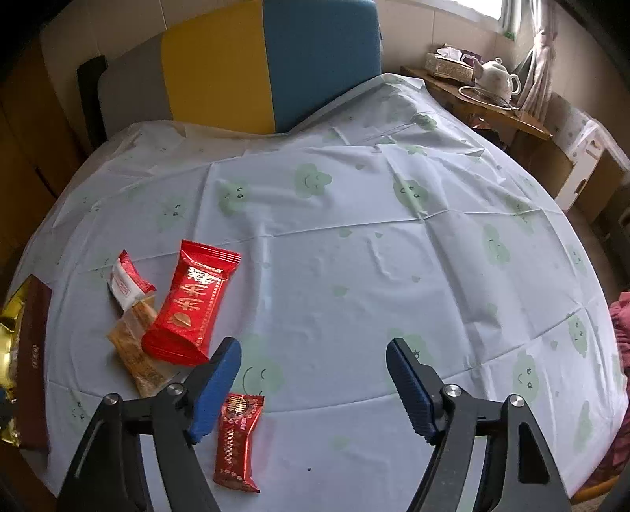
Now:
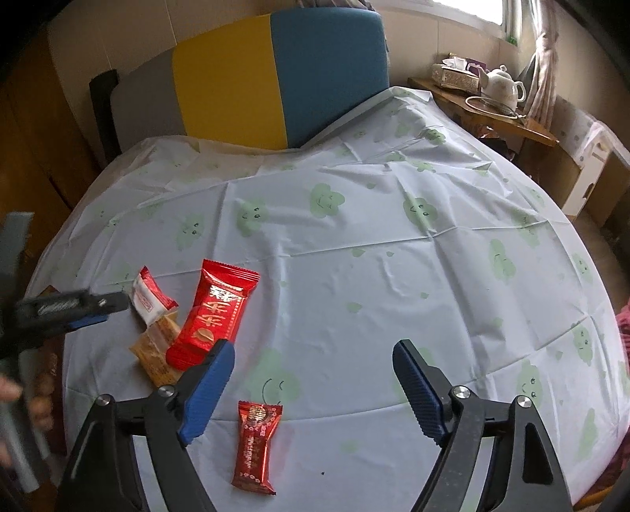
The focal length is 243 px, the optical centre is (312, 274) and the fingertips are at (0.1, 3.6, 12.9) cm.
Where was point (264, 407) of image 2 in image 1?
[244, 398]
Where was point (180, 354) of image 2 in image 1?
[155, 341]
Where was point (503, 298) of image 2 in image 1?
[498, 285]
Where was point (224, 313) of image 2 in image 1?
[202, 296]
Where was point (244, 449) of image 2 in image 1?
[224, 444]
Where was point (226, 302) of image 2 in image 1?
[205, 284]
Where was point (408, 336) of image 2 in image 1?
[400, 330]
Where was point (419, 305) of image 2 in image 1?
[410, 289]
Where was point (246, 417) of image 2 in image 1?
[225, 409]
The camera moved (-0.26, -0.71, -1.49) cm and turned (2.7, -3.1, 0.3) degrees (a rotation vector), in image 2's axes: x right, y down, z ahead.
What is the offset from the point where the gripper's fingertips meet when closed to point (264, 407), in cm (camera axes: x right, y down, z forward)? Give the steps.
Same point in image 1: (244, 398)
Lens distortion: too large to triangulate
Estimated depth ~ 17.2 cm
Right of the camera ~ -3.9 cm
Down from the camera ~ 10.7 cm
From the fingertips = (right, down, depth) - fingertips = (-3.9, 10.7, 17.2) - (0.1, 3.6, 12.9) = (-4.0, 7.1, 4.3) cm
Between the fingers? no
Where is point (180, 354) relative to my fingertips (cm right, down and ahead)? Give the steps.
Same point in image 1: (155, 341)
Lens distortion: too large to triangulate
Estimated depth ~ 18.3 cm
Right of the camera ~ -11.7 cm
Down from the camera ~ 7.1 cm
From the fingertips = (right, down, depth) - fingertips = (-11.7, 7.1, 18.3) - (0.1, 3.6, 12.9) = (-11.8, 3.5, 5.4) cm
Between the fingers? no
